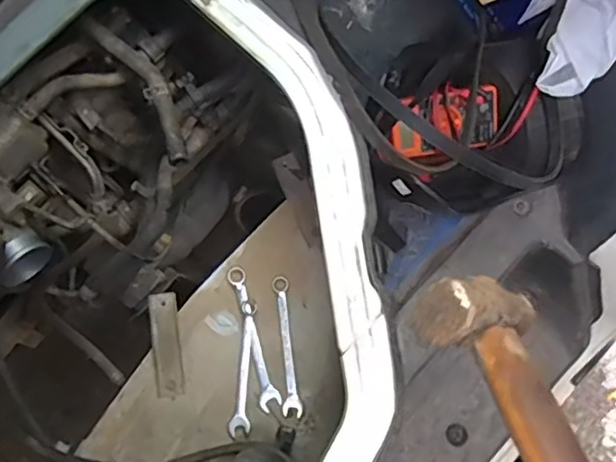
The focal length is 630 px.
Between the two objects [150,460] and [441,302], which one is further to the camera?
[150,460]

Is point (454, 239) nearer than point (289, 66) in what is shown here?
No

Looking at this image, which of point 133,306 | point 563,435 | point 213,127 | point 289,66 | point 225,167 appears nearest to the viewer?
point 563,435

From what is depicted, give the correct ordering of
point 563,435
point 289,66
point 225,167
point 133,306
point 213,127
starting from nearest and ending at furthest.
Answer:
point 563,435 → point 289,66 → point 213,127 → point 133,306 → point 225,167

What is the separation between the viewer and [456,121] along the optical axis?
29.27 inches

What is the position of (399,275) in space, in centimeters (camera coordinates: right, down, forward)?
(11.3, 5.4, 77.6)

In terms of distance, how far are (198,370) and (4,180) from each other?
30.9 centimetres

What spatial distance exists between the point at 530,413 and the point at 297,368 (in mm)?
393

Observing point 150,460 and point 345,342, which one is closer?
point 345,342

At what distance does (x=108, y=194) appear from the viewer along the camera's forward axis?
808 mm

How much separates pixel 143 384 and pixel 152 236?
0.178m

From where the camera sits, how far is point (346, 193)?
1.853ft

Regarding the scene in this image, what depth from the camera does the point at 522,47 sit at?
2.394ft

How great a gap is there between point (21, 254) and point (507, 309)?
1.598 feet

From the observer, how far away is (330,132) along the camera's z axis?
575mm

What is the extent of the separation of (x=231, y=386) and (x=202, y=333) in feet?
0.245

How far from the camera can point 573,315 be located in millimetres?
857

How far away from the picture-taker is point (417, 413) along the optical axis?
865mm

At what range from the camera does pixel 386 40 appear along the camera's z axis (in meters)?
0.835

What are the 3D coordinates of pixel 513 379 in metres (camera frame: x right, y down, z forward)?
(0.140, 0.100, 0.428)

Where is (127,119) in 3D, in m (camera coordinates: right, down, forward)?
(-0.222, -0.137, 0.776)

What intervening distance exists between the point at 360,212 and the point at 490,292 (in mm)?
150

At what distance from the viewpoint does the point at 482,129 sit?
2.489 feet
